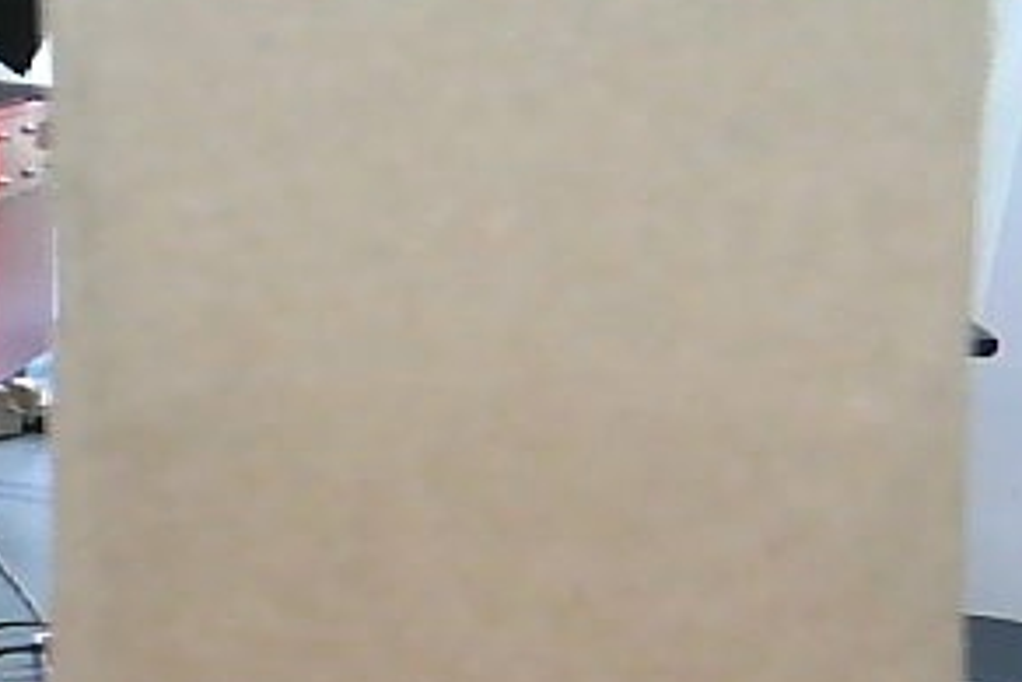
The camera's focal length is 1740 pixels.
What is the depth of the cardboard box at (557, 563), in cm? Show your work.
True size ≈ 4.3 cm
Edge pixels: (57, 563), (957, 563)
Size in pixels = 957 - 57 = 900 px
Distance = focal length · true size / size in pixels = 1740 · 4.3 / 900 = 8.3 cm
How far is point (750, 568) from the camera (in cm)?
8.5
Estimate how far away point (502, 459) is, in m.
0.085
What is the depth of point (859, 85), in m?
0.085
